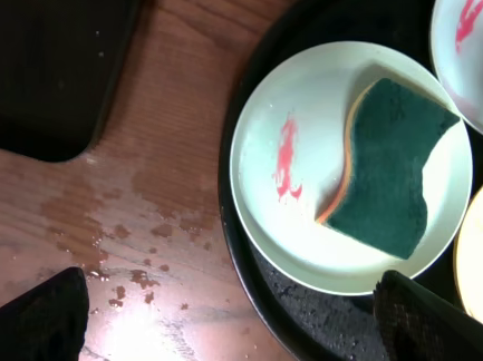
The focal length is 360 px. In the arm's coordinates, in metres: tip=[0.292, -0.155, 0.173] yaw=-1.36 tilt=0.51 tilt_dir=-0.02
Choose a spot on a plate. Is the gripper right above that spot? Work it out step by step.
Plate: pixel (288, 139)
Going straight down, the gripper lands at: (200, 213)
Gap right in the picture ≈ 0.065 m
Gap up in the picture ≈ 0.057 m
Picture right, in the arm's axes = (cos(yaw), sin(yaw)) = (cos(-1.36), sin(-1.36)) = (0.209, -0.978)
Picture up, in the arm's axes = (-sin(yaw), cos(yaw)) = (0.978, 0.209)
Move = gap right × picture right + gap up × picture up = 0.065 × (0.209, -0.978) + 0.057 × (0.978, 0.209) = (0.069, -0.052) m
Goal = tip + move = (0.292, -0.155) + (0.069, -0.052) = (0.361, -0.207) m
Length of the move = √(0.069² + (-0.052)²) = 0.086 m
Lined up (within 0.02 m)? 0.086 ≥ 0.02, so no
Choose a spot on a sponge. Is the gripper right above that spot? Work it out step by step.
Sponge: pixel (399, 123)
Going straight down, the gripper lands at: (200, 213)
Gap right in the picture ≈ 0.137 m
Gap up in the picture ≈ 0.067 m
Picture right, in the arm's axes = (cos(yaw), sin(yaw)) = (cos(-1.36), sin(-1.36)) = (0.209, -0.978)
Picture up, in the arm's axes = (-sin(yaw), cos(yaw)) = (0.978, 0.209)
Move = gap right × picture right + gap up × picture up = 0.137 × (0.209, -0.978) + 0.067 × (0.978, 0.209) = (0.094, -0.120) m
Goal = tip + move = (0.292, -0.155) + (0.094, -0.120) = (0.386, -0.275) m
Length of the move = √(0.094² + (-0.120)²) = 0.152 m
Lined up (within 0.02 m)? 0.152 ≥ 0.02, so no
